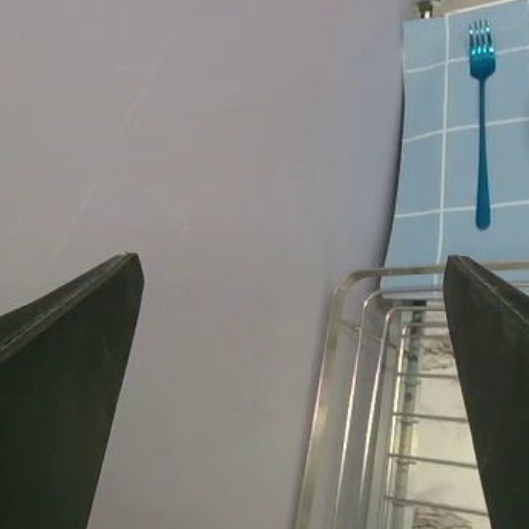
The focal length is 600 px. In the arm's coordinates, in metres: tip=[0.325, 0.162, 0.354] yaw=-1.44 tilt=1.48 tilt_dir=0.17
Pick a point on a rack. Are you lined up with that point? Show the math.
Rack: at (385, 348)
Going straight down, the gripper lands at: (521, 479)
Error right in the picture: about -0.085 m
Error up in the picture: about 0.100 m
Picture right, in the arm's axes = (cos(yaw), sin(yaw)) = (cos(-1.44), sin(-1.44)) = (0.130, -0.991)
Picture up, in the arm's axes = (-sin(yaw), cos(yaw)) = (0.991, 0.130)
Move = error right * picture right + error up * picture up = -0.085 * (0.130, -0.991) + 0.100 * (0.991, 0.130) = (0.088, 0.097) m
New position = tip + move = (0.325, 0.162) + (0.088, 0.097) = (0.413, 0.259) m
Distance to move = sqrt(0.088^2 + 0.097^2) = 0.131 m
Lined up (within 0.02 m)? 0.131 >= 0.02, so no
